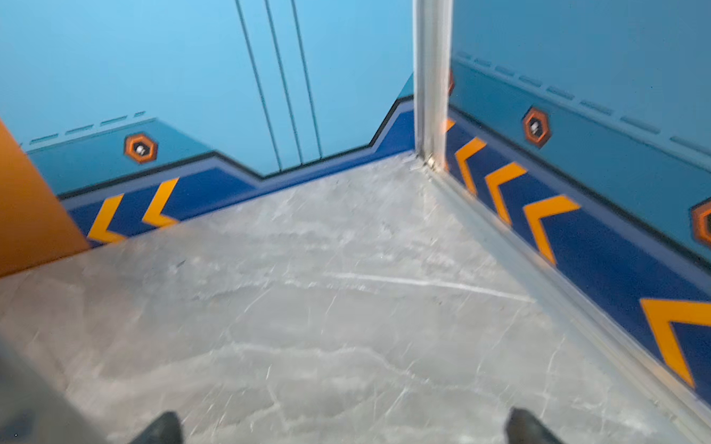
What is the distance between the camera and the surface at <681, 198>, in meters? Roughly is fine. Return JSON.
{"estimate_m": 0.30}

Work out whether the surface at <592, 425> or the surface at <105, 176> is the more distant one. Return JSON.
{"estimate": "surface at <105, 176>"}

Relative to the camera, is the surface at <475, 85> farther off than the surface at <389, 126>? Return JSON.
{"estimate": false}

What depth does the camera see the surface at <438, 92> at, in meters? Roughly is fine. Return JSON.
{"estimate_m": 0.59}

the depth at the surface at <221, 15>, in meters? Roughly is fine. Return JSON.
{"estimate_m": 0.46}

